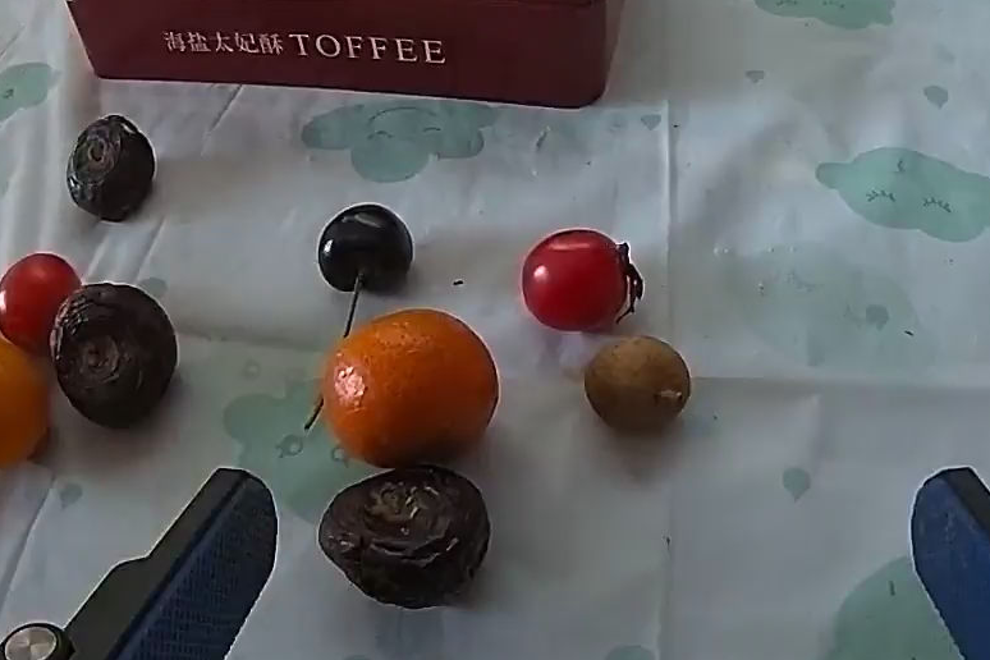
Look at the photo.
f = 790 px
If a tool must reach the small brown fruit at x=638, y=385 from the side not facing the small dark fruit at x=113, y=339, is that right or left, from the camera's view? Right
Turn this picture upside down. Is the small brown fruit at x=638, y=385 then on the right or left of the small dark fruit at x=113, y=339? Left
